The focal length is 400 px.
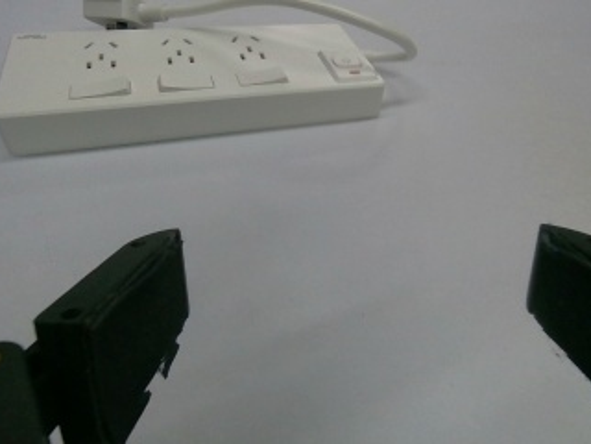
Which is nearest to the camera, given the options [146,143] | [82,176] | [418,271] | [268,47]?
[418,271]

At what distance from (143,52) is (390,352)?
0.725 ft

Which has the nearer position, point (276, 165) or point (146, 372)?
point (146, 372)

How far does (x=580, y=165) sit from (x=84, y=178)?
0.986ft

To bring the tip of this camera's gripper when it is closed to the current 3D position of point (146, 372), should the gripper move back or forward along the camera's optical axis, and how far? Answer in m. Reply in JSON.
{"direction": "back", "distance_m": 0.036}

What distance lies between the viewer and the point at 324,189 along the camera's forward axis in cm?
21.9

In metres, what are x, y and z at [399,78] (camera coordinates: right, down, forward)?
(0.081, -0.110, 0.305)

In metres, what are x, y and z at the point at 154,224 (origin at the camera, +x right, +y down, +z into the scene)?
(-0.067, 0.001, 0.194)

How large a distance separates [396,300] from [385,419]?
51mm

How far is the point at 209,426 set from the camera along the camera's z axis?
0.138m

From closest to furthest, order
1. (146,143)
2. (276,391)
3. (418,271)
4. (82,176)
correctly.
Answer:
(276,391), (418,271), (82,176), (146,143)

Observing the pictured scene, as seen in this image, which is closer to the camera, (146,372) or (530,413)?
(146,372)

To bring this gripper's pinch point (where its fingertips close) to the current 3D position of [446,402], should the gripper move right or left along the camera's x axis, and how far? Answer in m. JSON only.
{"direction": "right", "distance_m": 0.042}

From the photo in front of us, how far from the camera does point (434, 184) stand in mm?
230

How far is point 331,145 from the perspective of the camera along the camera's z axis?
0.244m

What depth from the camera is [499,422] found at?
145 mm

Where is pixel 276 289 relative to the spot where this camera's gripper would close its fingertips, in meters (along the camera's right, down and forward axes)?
(-0.024, 0.022, 0.063)

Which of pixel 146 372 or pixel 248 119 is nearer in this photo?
pixel 146 372

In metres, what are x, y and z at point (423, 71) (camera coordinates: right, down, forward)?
(0.103, -0.121, 0.316)

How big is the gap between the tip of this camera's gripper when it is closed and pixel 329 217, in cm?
9.4

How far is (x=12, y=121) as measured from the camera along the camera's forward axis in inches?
7.90

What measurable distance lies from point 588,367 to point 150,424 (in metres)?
0.130

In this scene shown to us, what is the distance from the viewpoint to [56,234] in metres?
0.186

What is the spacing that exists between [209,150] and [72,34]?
0.118 metres

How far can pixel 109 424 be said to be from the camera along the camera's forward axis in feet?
0.216

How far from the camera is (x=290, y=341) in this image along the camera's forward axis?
16.1cm
